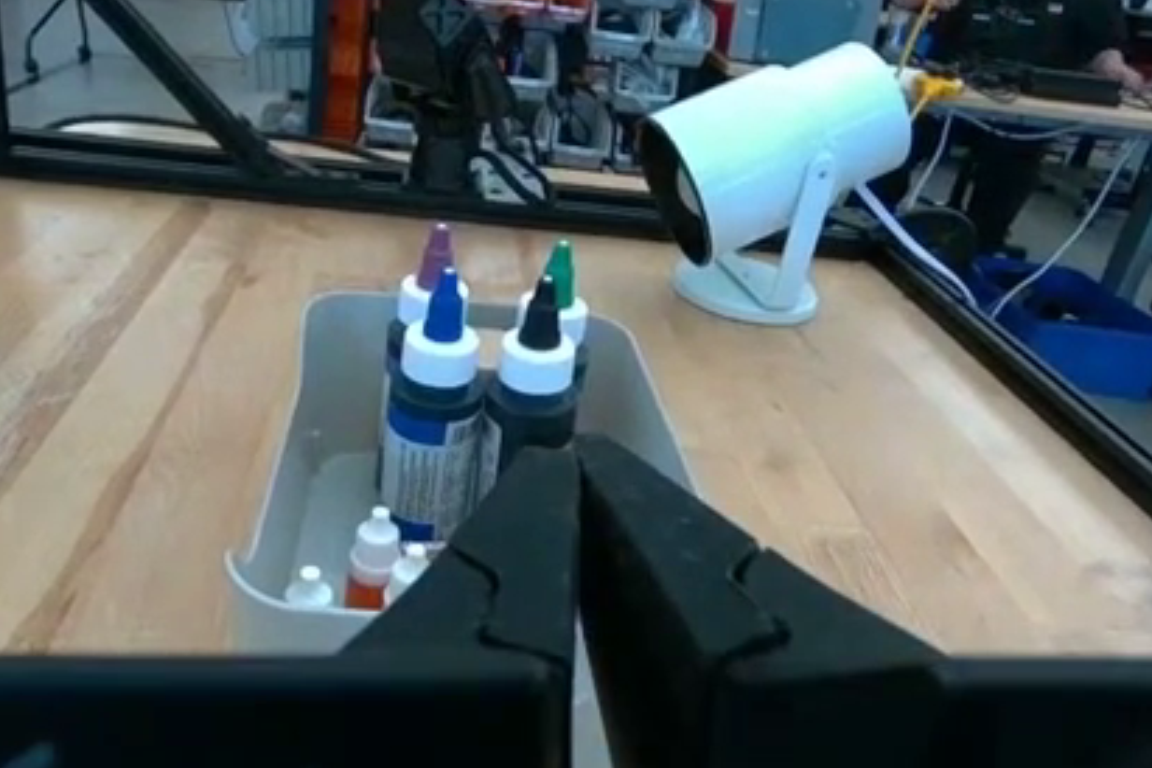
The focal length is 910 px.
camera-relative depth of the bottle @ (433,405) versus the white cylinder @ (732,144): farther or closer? Closer.
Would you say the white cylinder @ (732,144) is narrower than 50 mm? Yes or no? No.
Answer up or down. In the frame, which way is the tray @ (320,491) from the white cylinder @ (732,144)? Down.
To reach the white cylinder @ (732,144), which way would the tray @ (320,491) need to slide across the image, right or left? Right.
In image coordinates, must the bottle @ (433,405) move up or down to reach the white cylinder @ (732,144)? Up.
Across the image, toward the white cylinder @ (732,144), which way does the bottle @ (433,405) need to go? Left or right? Right.
